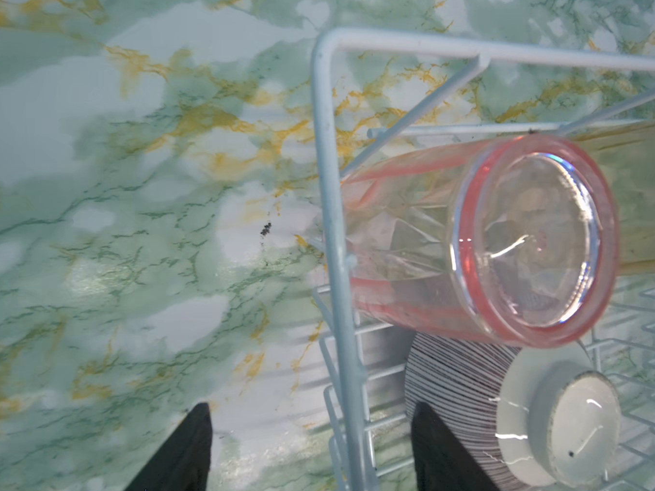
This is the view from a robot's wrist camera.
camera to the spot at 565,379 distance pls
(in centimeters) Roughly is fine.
It's 15 centimeters away.
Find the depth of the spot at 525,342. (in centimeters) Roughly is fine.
The camera is 10 centimeters from the spot at 525,342.
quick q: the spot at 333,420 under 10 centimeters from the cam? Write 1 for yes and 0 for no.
0
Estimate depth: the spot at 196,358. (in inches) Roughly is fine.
Around 7 inches.
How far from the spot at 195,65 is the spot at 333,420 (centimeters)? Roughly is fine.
Close to 21 centimeters.
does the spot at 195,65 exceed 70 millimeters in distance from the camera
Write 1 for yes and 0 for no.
1
